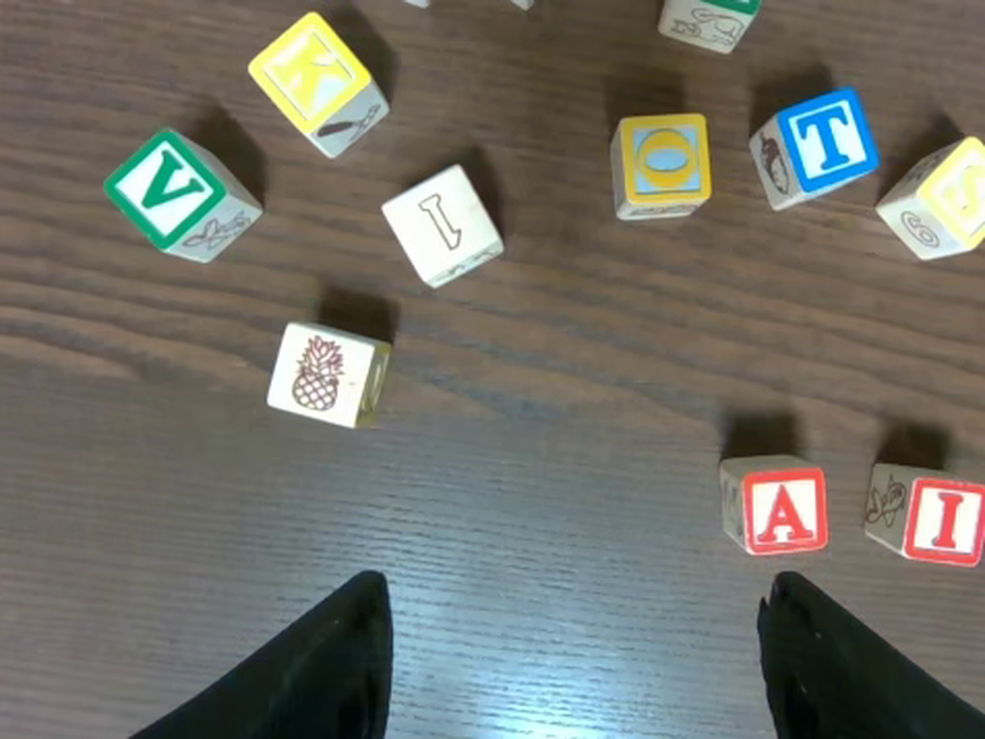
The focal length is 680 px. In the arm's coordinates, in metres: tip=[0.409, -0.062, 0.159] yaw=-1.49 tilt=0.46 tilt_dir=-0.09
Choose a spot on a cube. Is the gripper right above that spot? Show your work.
Cube: at (174, 189)
Spot straight below the gripper: (533, 456)
Offset right in the picture ≈ -0.119 m
Offset up in the picture ≈ 0.092 m
Picture right, in the arm's axes = (cos(yaw), sin(yaw)) = (cos(-1.49), sin(-1.49)) = (0.081, -0.997)
Picture up, in the arm's axes = (-sin(yaw), cos(yaw)) = (0.997, 0.081)
Move = offset right × picture right + offset up × picture up = -0.119 × (0.081, -0.997) + 0.092 × (0.997, 0.081) = (0.082, 0.126) m
Target = tip + move = (0.409, -0.062) + (0.082, 0.126) = (0.491, 0.064) m
Distance to move = √(0.082² + 0.126²) = 0.150 m
Lined up (within 0.02 m)? 0.150 ≥ 0.02, so no
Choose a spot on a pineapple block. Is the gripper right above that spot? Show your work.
Pineapple block: at (325, 386)
Spot straight below the gripper: (533, 456)
Offset right in the picture ≈ -0.071 m
Offset up in the picture ≈ 0.028 m
Picture right, in the arm's axes = (cos(yaw), sin(yaw)) = (cos(-1.49), sin(-1.49)) = (0.081, -0.997)
Picture up, in the arm's axes = (-sin(yaw), cos(yaw)) = (0.997, 0.081)
Move = offset right × picture right + offset up × picture up = -0.071 × (0.081, -0.997) + 0.028 × (0.997, 0.081) = (0.022, 0.073) m
Target = tip + move = (0.409, -0.062) + (0.022, 0.073) = (0.431, 0.011) m
Distance to move = √(0.022² + 0.073²) = 0.076 m
Lined up (within 0.02 m)? 0.076 ≥ 0.02, so no
